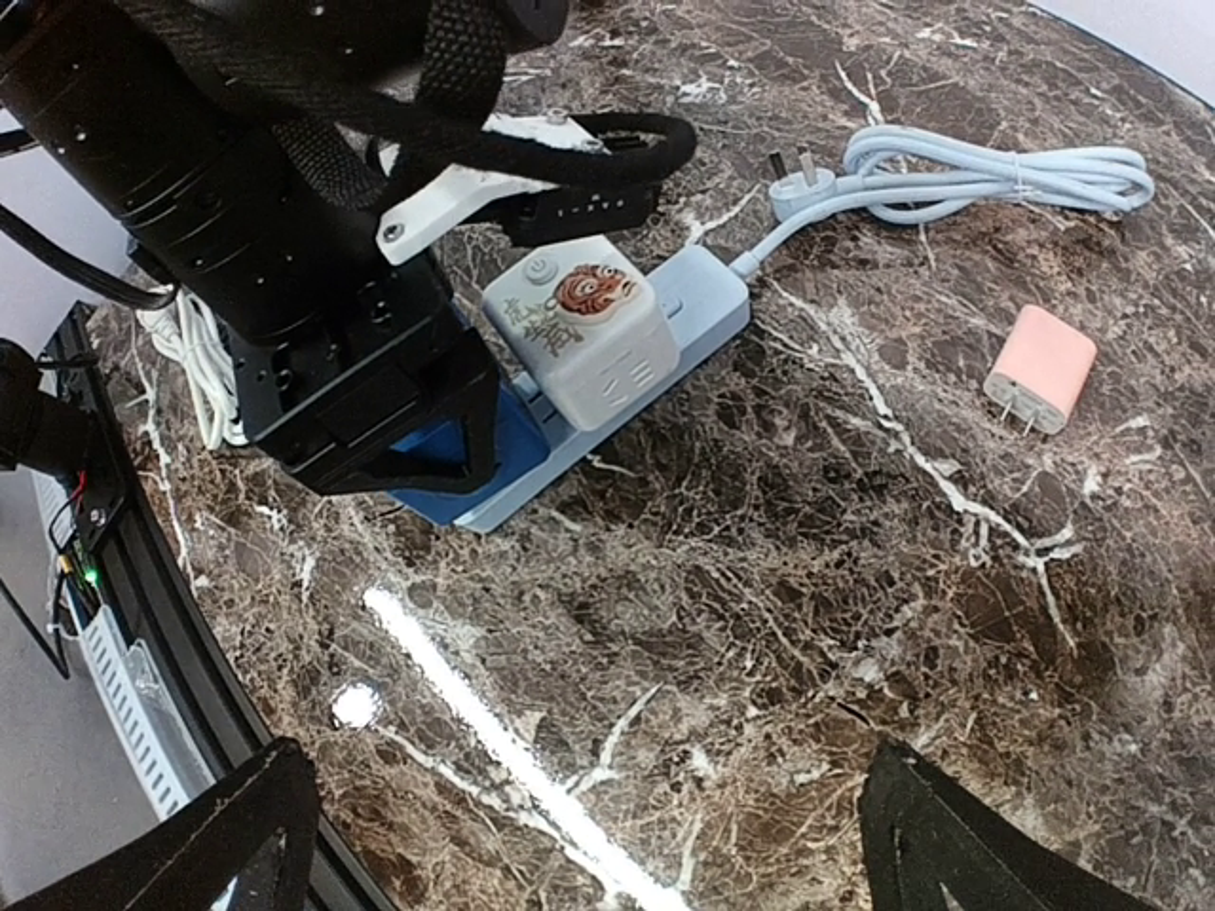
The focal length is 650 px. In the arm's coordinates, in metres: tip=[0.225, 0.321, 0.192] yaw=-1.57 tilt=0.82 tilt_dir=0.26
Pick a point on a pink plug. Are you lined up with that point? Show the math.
Pink plug: at (1035, 380)
Spot straight below the gripper: (707, 716)
Gap right in the image ≈ 0.156 m
Gap up in the image ≈ 0.127 m
Image right, in the arm's axes = (cos(yaw), sin(yaw)) = (cos(-1.57), sin(-1.57)) = (0.001, -1.000)
Image up, in the arm's axes = (-sin(yaw), cos(yaw)) = (1.000, 0.001)
Move = gap right × image right + gap up × image up = 0.156 × (0.001, -1.000) + 0.127 × (1.000, 0.001) = (0.127, -0.156) m
Goal = tip + move = (0.225, 0.321) + (0.127, -0.156) = (0.352, 0.165) m
Length of the move = √(0.127² + (-0.156)²) = 0.201 m
Lined up (within 0.02 m)? 0.201 ≥ 0.02, so no
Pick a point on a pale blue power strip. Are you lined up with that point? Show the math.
Pale blue power strip: at (707, 298)
Spot straight below the gripper: (707, 716)
Gap right in the image ≈ 0.012 m
Gap up in the image ≈ 0.183 m
Image right, in the arm's axes = (cos(yaw), sin(yaw)) = (cos(-1.57), sin(-1.57)) = (0.001, -1.000)
Image up, in the arm's axes = (-sin(yaw), cos(yaw)) = (1.000, 0.001)
Move = gap right × image right + gap up × image up = 0.012 × (0.001, -1.000) + 0.183 × (1.000, 0.001) = (0.183, -0.012) m
Goal = tip + move = (0.225, 0.321) + (0.183, -0.012) = (0.408, 0.309) m
Length of the move = √(0.183² + (-0.012)²) = 0.183 m
Lined up (within 0.02 m)? 0.183 ≥ 0.02, so no
